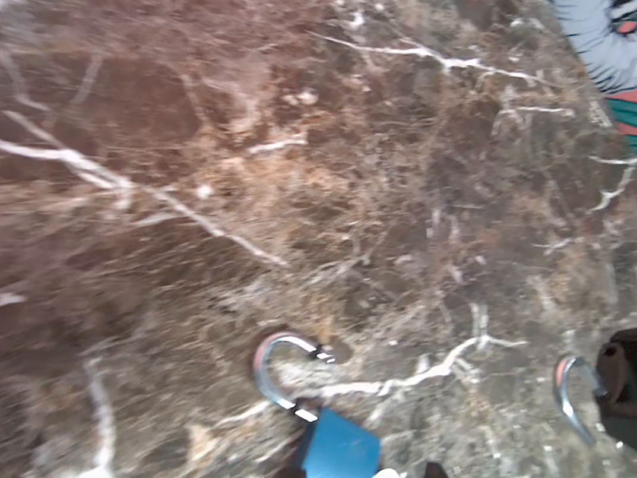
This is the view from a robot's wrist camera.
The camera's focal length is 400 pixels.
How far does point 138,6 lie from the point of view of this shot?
Looks like 27.3 cm.
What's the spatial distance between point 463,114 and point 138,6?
Just about 27.0 cm.
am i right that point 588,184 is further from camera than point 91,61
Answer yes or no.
Yes.
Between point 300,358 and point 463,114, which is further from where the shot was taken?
Point 463,114 is farther.
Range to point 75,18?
About 25.3 cm.
